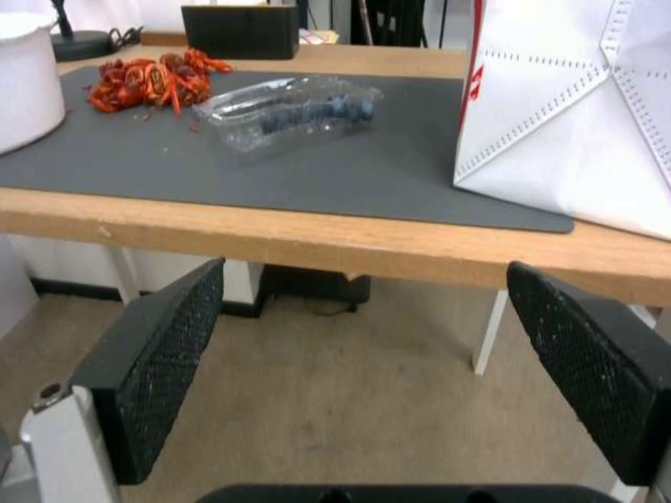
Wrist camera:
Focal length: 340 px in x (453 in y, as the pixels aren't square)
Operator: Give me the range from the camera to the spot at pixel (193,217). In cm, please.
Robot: approx. 31.0 cm
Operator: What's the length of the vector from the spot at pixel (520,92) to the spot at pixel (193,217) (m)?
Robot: approx. 0.299 m
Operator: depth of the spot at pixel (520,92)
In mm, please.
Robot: approx. 286 mm
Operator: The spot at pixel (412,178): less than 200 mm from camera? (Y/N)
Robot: N
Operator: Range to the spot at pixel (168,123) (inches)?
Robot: approx. 18.3 in
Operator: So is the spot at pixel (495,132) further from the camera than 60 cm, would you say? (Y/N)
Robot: N
